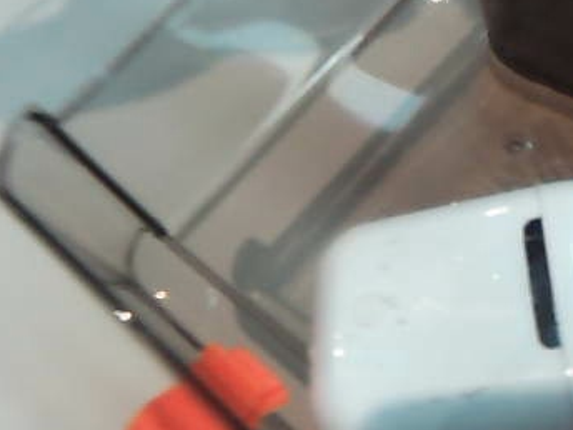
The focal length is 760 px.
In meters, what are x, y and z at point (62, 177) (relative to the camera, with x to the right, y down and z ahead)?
(-0.043, -0.007, 0.155)

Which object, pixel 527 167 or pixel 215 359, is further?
pixel 527 167

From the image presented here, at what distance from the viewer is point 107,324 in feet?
0.800

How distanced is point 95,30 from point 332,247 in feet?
0.801

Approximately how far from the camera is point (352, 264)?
12.7cm

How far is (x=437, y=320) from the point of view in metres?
0.114

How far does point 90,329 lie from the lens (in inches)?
9.68

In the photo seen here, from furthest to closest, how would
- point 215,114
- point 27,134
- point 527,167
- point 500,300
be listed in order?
point 527,167 > point 215,114 > point 27,134 > point 500,300

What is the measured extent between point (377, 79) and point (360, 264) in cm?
14.6

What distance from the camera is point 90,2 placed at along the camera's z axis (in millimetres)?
359

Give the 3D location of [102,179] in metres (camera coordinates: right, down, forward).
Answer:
(-0.037, -0.007, 0.160)

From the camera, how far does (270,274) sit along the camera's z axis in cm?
23.0

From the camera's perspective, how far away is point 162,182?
170 mm

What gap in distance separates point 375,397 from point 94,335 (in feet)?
0.497

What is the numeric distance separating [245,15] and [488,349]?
0.305 feet

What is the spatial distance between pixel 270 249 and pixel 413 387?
0.129 meters

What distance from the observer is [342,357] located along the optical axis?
11.7 cm

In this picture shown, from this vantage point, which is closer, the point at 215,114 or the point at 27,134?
the point at 27,134

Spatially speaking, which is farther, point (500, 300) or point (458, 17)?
point (458, 17)

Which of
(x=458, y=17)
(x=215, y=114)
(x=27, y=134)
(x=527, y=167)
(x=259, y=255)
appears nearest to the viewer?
(x=27, y=134)

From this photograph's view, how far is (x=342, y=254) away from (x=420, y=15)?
164 mm

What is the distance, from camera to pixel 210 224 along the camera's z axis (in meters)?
0.252

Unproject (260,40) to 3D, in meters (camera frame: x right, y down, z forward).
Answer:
(-0.005, -0.038, 0.171)
